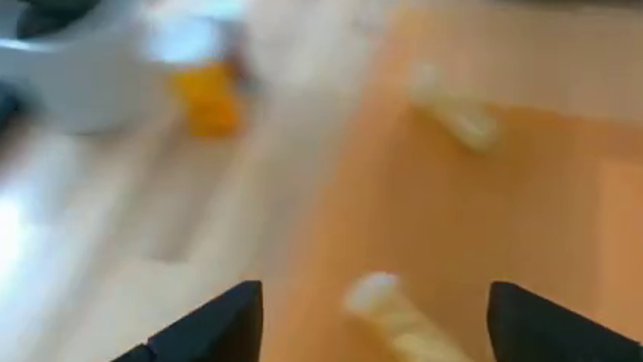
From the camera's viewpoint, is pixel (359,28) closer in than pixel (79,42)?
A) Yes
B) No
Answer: B
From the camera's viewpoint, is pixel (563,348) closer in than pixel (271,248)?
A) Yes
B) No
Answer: A
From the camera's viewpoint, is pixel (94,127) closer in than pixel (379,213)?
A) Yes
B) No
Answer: B
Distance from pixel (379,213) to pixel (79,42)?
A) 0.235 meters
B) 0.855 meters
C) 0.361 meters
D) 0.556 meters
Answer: A
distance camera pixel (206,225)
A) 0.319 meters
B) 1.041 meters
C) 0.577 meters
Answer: A
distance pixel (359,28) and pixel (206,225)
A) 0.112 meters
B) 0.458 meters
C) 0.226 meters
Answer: C
